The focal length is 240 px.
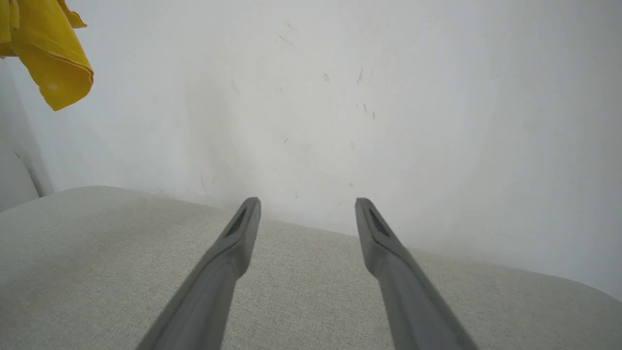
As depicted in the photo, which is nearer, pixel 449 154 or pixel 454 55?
pixel 454 55

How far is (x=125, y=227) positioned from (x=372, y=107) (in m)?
0.481

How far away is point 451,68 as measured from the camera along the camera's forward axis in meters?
0.395

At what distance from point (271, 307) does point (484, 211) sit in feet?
1.457

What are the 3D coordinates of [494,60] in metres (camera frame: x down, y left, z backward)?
(-0.213, -0.295, -0.373)

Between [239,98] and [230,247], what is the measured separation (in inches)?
20.47

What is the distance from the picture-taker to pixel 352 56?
432mm

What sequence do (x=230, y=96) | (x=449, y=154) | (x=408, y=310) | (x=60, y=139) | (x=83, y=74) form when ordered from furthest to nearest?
(x=60, y=139) > (x=230, y=96) > (x=449, y=154) > (x=83, y=74) > (x=408, y=310)

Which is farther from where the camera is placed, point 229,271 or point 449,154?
point 449,154

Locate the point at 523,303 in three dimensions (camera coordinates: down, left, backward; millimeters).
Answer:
(141, -267, -289)

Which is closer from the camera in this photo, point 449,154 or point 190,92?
point 449,154

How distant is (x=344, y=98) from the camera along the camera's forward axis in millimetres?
464

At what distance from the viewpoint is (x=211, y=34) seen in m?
0.493

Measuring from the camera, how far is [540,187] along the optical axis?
41.9 cm

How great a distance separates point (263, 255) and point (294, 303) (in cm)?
9.8

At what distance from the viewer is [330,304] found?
0.876 ft

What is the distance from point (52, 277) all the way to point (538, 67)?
2.431 feet

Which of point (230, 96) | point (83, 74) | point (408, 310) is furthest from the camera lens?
point (230, 96)

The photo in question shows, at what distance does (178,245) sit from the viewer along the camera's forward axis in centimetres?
34.8

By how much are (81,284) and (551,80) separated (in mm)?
715

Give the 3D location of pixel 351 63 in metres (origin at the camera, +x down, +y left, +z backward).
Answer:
(-0.237, -0.073, -0.438)

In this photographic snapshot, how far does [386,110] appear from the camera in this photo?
1.473 ft

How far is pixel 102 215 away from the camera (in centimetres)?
41.9
